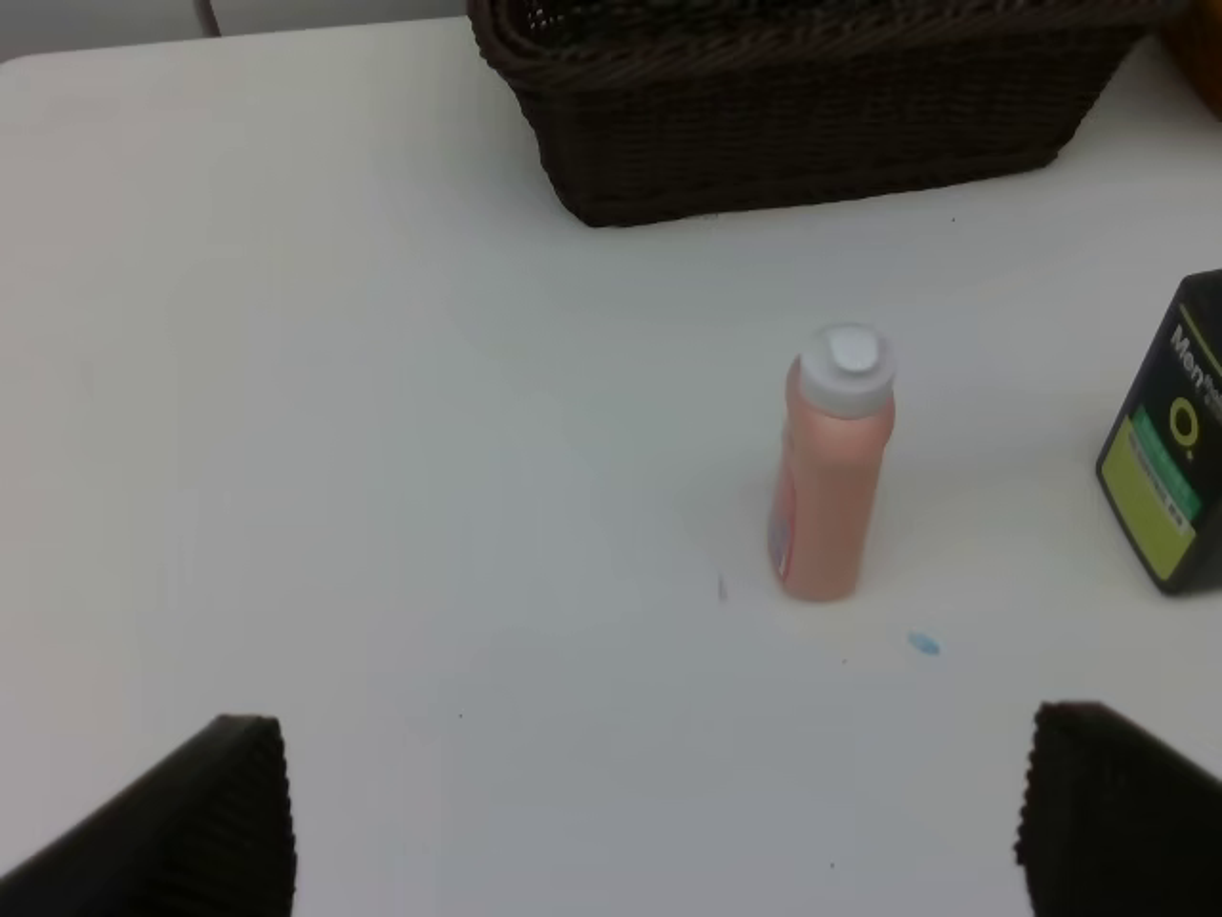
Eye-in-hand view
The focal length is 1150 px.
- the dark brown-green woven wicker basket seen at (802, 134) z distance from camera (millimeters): 529
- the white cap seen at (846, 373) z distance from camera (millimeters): 342
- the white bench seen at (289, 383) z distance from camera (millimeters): 506
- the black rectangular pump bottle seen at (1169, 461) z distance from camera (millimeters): 391
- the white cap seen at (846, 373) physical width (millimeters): 27
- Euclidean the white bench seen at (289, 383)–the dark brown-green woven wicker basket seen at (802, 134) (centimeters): 25.5
